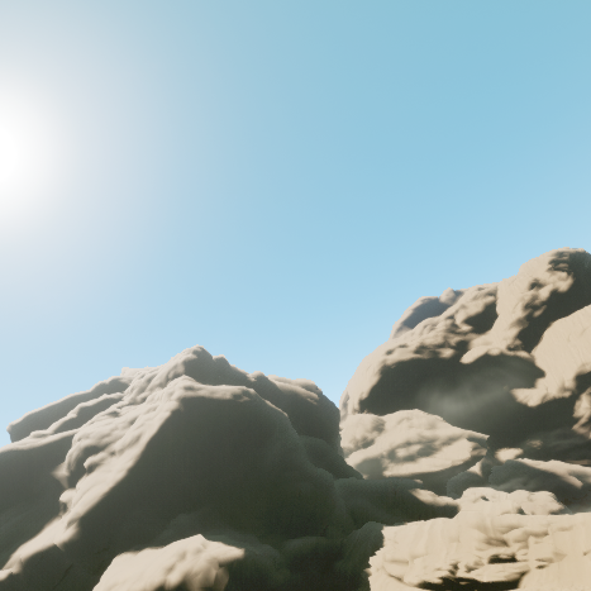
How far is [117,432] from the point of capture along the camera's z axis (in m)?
40.8

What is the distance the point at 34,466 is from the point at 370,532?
111 ft

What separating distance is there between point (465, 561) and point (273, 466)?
968 inches

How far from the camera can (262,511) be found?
1369 inches

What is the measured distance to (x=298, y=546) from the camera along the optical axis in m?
28.6

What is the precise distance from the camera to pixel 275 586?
938 inches

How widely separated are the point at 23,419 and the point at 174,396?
110ft

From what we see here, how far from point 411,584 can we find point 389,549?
12.2ft

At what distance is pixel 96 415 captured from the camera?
47.5 m

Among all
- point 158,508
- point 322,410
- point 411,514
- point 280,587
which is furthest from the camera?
point 322,410

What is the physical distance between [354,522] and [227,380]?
1007 inches

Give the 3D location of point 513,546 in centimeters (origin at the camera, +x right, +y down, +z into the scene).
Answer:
(1121, 1304, 1914)

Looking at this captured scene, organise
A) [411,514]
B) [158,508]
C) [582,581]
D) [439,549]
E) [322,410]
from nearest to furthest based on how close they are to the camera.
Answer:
[582,581] < [439,549] < [158,508] < [411,514] < [322,410]

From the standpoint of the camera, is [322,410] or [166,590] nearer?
[166,590]

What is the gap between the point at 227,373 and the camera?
62.6m

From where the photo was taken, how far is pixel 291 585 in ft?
83.0

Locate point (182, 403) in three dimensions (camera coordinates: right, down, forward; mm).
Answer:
(-11546, 11461, 40957)

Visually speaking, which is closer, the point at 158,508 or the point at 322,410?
the point at 158,508

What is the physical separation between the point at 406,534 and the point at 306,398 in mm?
43837

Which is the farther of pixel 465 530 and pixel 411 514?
pixel 411 514

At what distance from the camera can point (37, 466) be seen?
4016 cm

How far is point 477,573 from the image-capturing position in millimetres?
17680

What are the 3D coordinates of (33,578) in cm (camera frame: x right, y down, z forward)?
(-1812, 1982, 2652)
